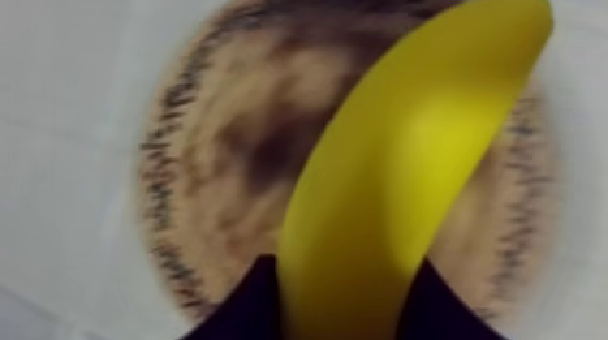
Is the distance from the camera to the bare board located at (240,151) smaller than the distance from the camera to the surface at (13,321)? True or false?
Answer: True
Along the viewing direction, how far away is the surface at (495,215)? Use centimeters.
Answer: Around 32 cm.
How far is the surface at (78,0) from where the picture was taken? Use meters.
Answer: Roughly 0.40 m from the viewpoint.
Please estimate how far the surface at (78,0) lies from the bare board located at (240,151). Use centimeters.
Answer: Around 21 cm, point to point.
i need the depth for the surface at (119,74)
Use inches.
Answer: It's 16 in away.
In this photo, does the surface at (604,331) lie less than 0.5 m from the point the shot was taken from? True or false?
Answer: True
